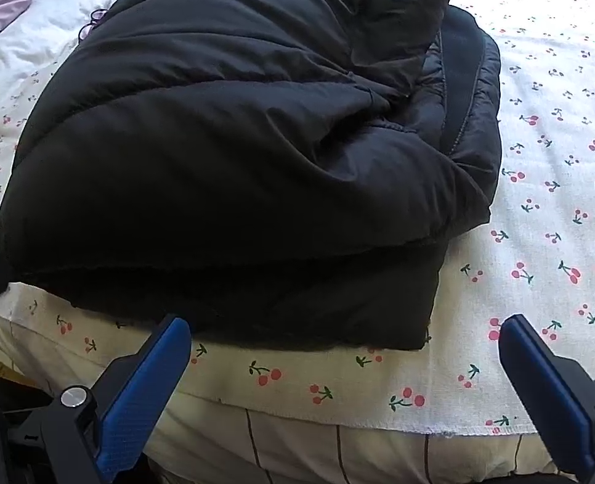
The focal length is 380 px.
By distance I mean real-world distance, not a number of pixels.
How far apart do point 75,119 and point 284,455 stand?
0.21m

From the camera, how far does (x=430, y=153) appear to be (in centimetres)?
15.9

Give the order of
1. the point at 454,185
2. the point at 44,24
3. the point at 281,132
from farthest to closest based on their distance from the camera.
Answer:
1. the point at 44,24
2. the point at 454,185
3. the point at 281,132

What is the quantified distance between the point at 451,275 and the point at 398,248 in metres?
0.05

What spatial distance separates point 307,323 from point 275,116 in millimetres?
113

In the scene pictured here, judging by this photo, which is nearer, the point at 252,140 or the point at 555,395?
the point at 555,395

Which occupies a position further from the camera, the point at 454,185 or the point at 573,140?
the point at 573,140

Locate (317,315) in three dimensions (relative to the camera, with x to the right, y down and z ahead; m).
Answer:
(0.010, 0.039, 0.196)

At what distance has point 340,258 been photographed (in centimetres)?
20.1

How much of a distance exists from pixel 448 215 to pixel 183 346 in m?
0.13

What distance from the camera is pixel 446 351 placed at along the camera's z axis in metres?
0.20

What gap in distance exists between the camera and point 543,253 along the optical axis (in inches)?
8.61

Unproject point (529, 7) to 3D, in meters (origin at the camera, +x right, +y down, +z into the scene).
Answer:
(0.324, -0.333, 0.390)

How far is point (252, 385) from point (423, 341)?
0.10 metres

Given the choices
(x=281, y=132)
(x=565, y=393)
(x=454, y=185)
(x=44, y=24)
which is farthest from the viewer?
(x=44, y=24)

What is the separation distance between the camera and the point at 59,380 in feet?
0.82

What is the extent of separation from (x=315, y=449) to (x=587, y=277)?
0.21 meters

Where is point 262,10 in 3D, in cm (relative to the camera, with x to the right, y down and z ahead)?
(-2.0, -11.6, 16.7)

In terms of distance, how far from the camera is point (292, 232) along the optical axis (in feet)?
0.47

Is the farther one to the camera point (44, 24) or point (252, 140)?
point (44, 24)

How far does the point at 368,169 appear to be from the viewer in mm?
141

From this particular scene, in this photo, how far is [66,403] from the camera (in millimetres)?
69

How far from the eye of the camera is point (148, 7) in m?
0.17
